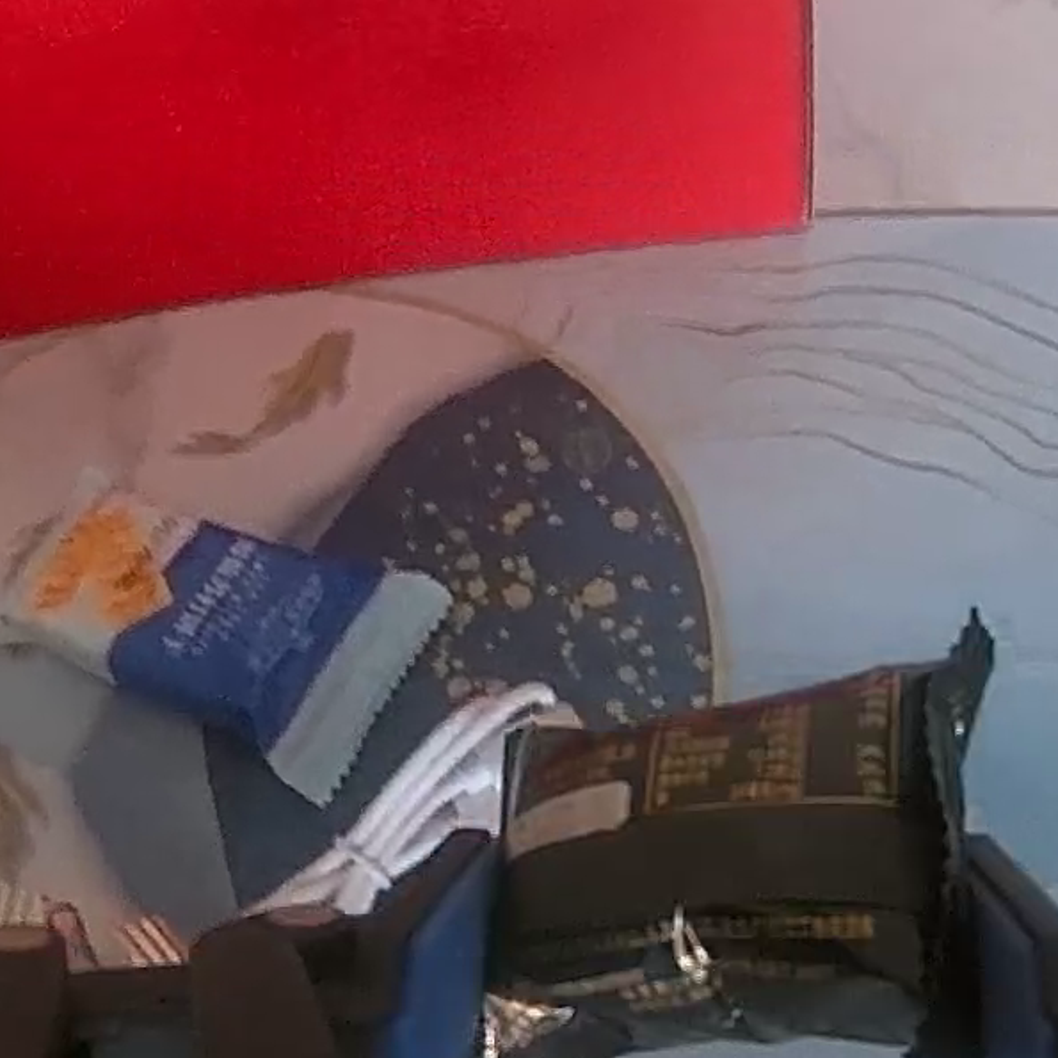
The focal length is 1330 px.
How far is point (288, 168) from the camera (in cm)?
30.2
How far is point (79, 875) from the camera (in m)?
0.23
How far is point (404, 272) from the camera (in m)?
0.33
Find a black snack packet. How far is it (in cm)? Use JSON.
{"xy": [703, 872], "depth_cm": 12.6}
